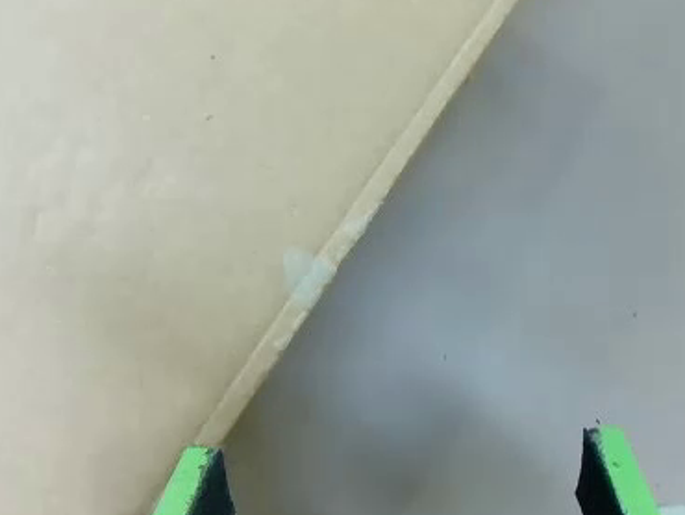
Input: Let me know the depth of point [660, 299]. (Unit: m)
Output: around 0.245m
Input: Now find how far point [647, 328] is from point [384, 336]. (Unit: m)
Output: around 0.103m
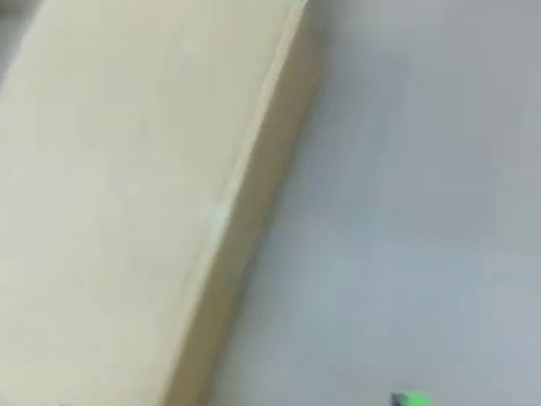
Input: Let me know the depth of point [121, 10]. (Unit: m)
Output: around 0.260m
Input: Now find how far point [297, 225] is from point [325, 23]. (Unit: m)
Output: around 0.143m
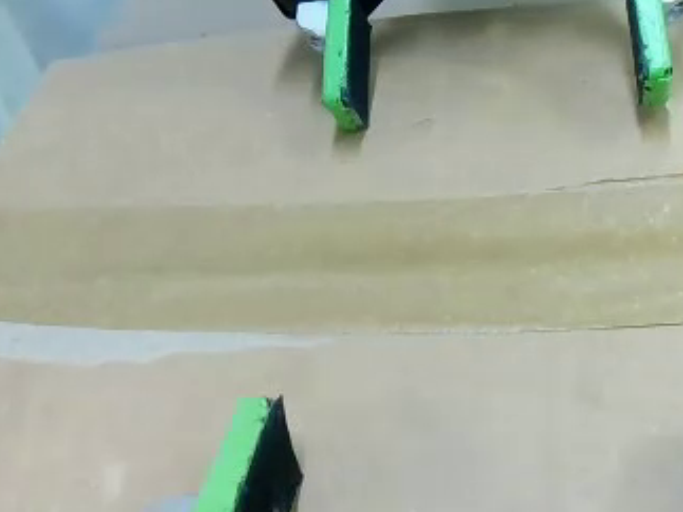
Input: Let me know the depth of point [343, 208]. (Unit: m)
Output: around 0.198m
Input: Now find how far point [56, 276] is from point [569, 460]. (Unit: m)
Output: around 0.144m
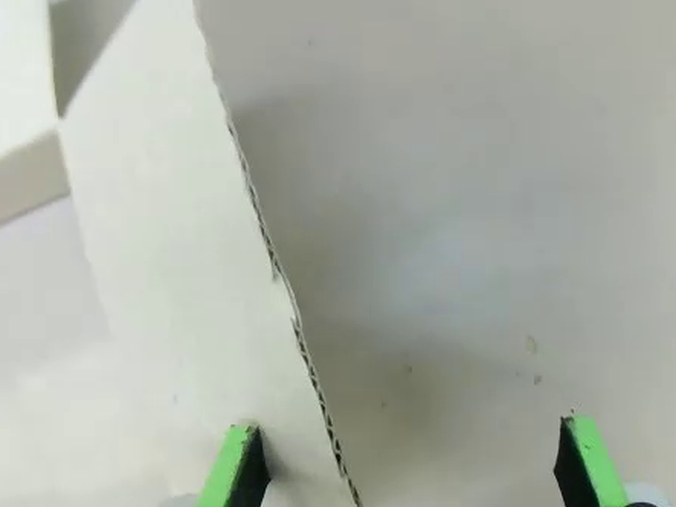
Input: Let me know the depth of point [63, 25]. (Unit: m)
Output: around 0.335m
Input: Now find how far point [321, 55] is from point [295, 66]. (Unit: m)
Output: around 0.017m
